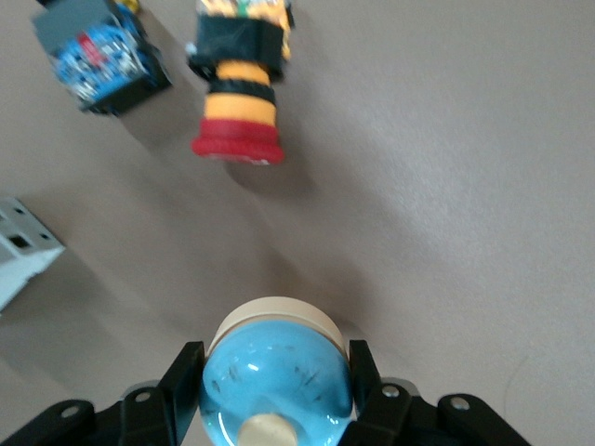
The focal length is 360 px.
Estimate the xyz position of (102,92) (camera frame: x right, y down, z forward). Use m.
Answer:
(-0.080, -0.053, 0.144)

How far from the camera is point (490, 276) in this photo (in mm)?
170

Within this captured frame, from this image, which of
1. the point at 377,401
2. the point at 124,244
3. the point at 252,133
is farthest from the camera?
the point at 124,244

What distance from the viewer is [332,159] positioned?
16.6cm

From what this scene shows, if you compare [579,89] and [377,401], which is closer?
[377,401]

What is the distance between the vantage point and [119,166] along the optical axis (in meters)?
0.17

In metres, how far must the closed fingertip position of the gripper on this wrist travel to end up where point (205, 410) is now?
0.04

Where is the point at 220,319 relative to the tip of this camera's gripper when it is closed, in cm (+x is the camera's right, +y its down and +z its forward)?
(-3.0, -1.1, 2.0)

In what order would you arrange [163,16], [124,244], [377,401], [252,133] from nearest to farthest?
[377,401]
[252,133]
[163,16]
[124,244]

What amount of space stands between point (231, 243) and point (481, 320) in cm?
12.7

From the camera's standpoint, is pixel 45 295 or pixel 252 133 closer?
pixel 252 133

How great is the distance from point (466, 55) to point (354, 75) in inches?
1.91

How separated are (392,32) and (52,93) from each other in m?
0.16

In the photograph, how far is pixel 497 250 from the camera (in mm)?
168

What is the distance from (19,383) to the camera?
20.0cm

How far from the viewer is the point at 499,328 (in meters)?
0.17

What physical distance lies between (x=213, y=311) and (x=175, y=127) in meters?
0.09

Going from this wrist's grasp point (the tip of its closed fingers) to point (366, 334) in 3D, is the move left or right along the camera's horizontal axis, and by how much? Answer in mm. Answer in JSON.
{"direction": "right", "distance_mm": 44}

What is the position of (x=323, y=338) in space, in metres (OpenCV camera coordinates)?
(0.009, 0.042, 0.132)

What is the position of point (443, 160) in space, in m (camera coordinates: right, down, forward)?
(0.065, -0.029, 0.163)

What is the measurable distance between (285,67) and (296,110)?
0.02 meters

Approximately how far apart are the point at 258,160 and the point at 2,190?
0.14m

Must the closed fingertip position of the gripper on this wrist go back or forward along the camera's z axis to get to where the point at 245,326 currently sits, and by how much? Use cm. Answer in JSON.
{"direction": "back", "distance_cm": 3.1}

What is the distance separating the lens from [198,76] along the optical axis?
164 mm

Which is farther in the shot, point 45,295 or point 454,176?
point 45,295

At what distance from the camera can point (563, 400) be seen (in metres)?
0.18

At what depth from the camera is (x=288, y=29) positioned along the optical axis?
150mm
